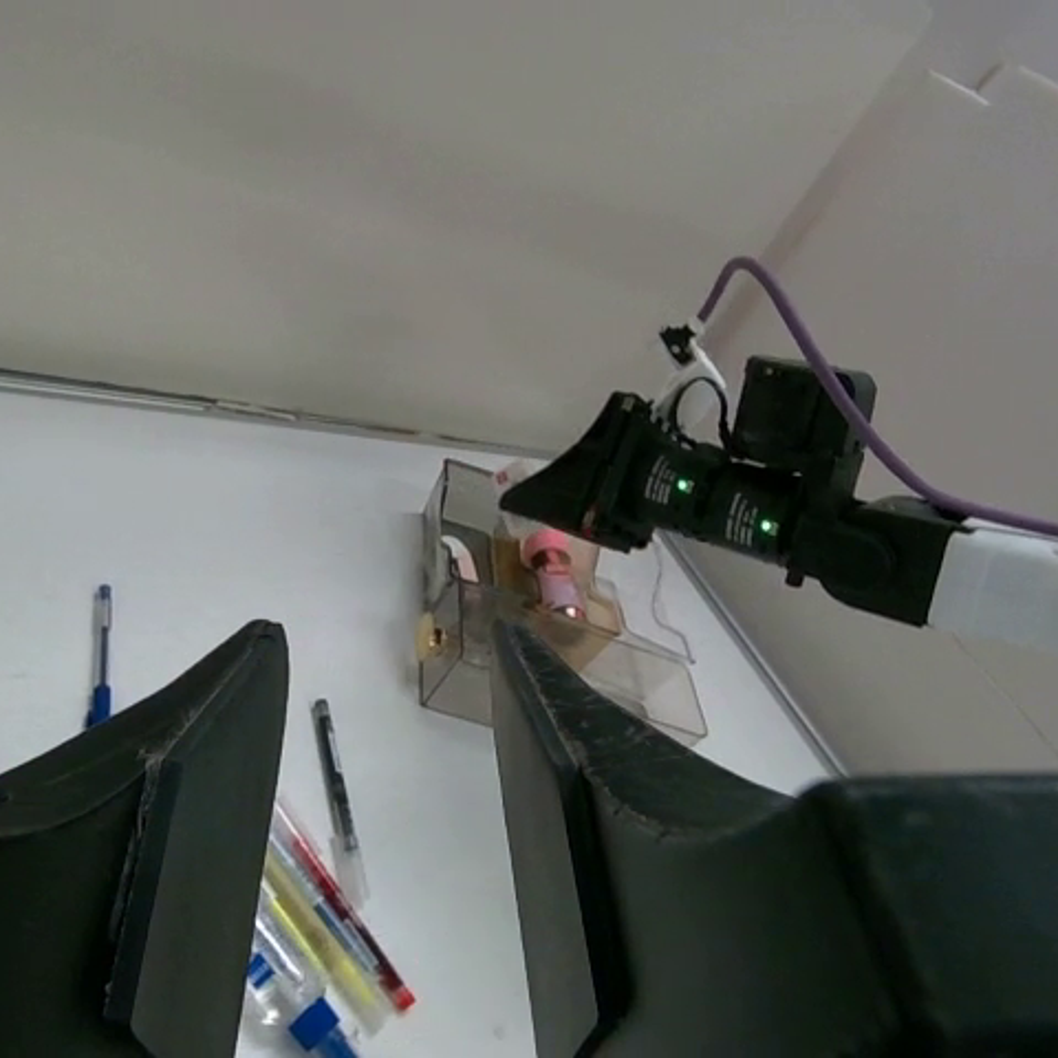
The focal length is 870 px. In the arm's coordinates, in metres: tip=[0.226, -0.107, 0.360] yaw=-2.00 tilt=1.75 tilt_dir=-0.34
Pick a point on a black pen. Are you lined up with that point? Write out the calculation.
Black pen: at (342, 847)
Where the gripper would land, going straight down: below the picture
Gap right in the picture ≈ 0.121 m
Gap up in the picture ≈ 0.178 m
Picture right, in the arm's axes = (cos(yaw), sin(yaw)) = (cos(-2.00), sin(-2.00)) = (-0.416, -0.909)
Picture up, in the arm's axes = (-sin(yaw), cos(yaw)) = (0.909, -0.416)
Move = gap right · picture right + gap up · picture up = 0.121 · (-0.416, -0.909) + 0.178 · (0.909, -0.416) = (0.111, -0.184) m
Target = tip + move = (0.226, -0.107) + (0.111, -0.184) = (0.337, -0.291) m
Length of the move = √(0.111² + (-0.184)²) = 0.215 m
Lined up (within 0.02 m)? 0.215 ≥ 0.02, so no
